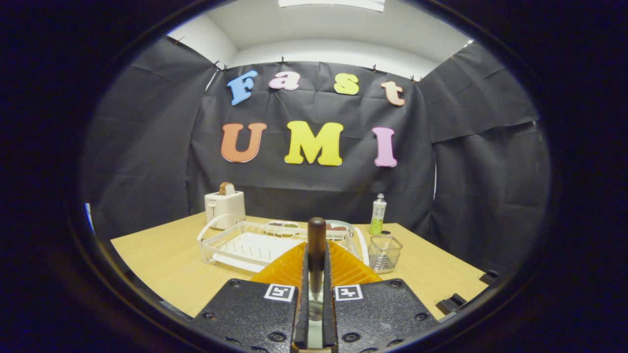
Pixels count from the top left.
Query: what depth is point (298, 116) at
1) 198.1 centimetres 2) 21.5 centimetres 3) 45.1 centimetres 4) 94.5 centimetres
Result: 4
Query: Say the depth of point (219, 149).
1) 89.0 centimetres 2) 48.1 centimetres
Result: 1
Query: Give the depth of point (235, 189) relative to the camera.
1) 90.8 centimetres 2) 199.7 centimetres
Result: 1
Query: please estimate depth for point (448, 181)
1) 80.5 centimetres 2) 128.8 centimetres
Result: 1
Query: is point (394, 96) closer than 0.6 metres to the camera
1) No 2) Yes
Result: 1
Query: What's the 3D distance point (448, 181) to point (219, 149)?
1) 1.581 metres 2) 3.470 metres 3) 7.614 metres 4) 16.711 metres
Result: 1
